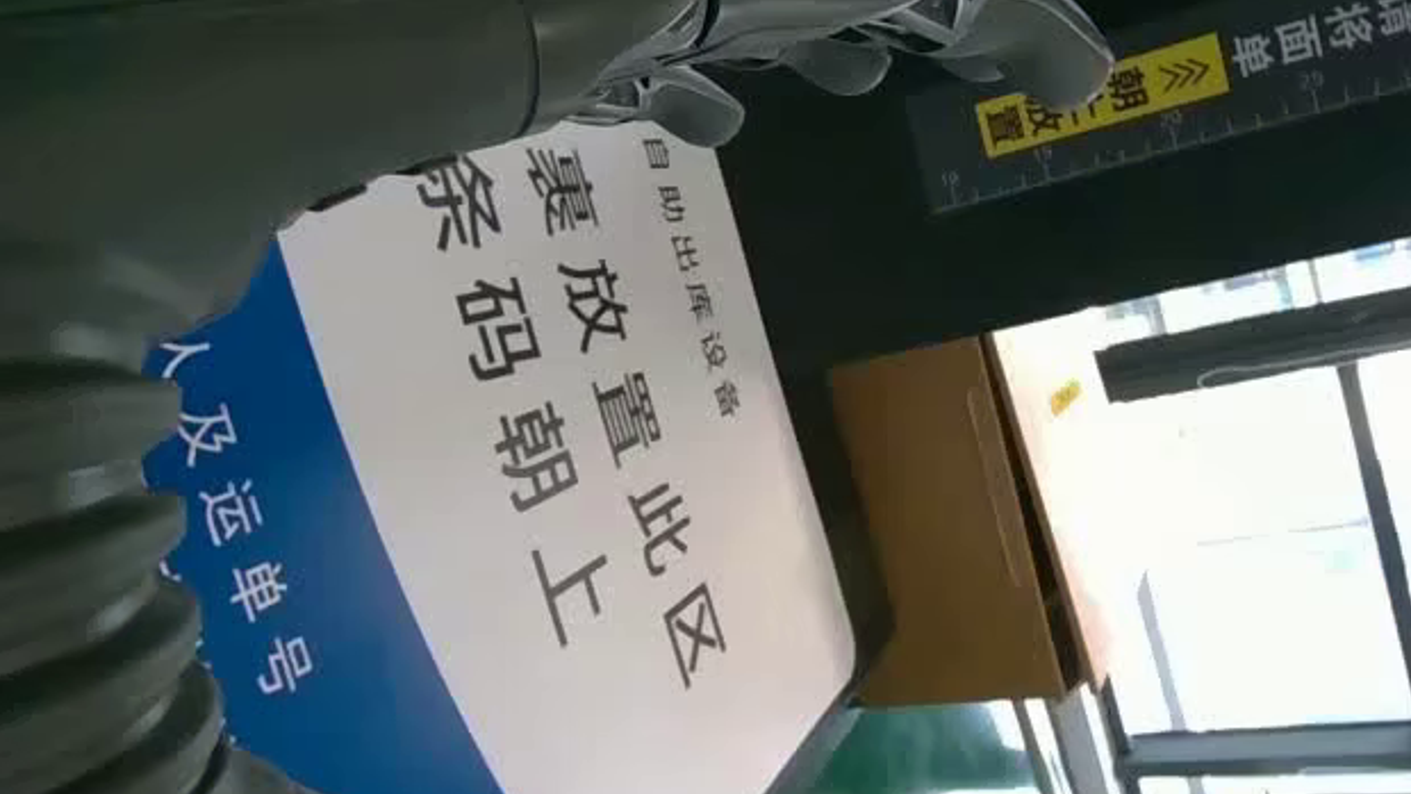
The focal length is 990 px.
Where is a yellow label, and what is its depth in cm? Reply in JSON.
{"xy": [1168, 76], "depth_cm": 35.0}
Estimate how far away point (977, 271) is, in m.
0.391
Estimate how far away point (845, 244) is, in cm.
40.9
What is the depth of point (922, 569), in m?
0.473
